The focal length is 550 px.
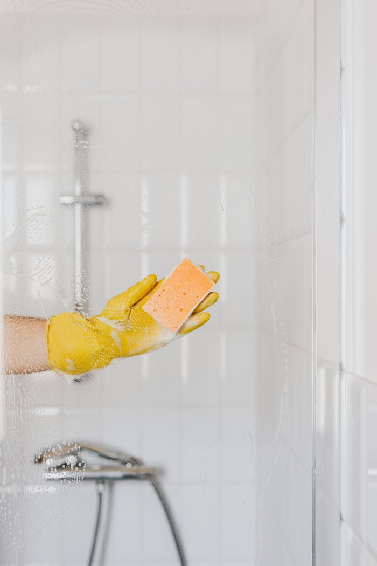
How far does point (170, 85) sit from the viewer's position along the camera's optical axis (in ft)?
2.90

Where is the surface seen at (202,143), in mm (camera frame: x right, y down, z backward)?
(23, -226, -888)

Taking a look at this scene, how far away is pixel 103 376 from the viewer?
88cm

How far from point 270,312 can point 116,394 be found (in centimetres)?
28

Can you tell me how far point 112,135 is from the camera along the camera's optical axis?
880 millimetres

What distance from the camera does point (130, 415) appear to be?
34.9 inches

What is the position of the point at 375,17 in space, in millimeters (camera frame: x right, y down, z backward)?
(259, -368, -758)

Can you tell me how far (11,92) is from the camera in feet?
2.86

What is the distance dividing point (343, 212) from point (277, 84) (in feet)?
0.77

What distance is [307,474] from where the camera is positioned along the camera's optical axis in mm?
914

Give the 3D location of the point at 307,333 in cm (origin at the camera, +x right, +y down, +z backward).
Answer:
(20, 8, -91)

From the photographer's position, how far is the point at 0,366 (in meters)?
0.89

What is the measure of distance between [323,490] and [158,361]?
13.7 inches

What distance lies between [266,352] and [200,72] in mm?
467

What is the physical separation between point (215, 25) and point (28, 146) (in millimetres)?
357

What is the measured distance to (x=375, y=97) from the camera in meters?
0.76

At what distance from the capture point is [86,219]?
0.88 metres

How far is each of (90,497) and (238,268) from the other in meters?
0.44
